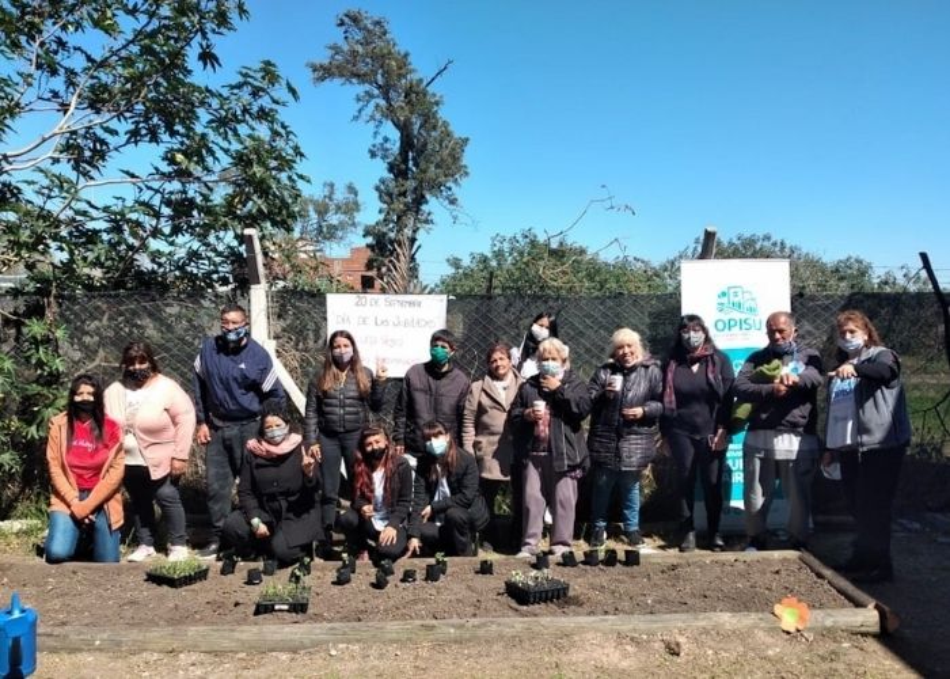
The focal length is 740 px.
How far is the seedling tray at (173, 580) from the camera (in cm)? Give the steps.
Opposite edges: (145, 579), (208, 575)
Actual span: about 38.4 cm
Span in pixels = sqrt((208 - 145)^2 + (579 - 575)^2) = 63 px
Distance = focal length * actual span / span in pixels = 740 * 38.4 / 63 = 451.0 cm
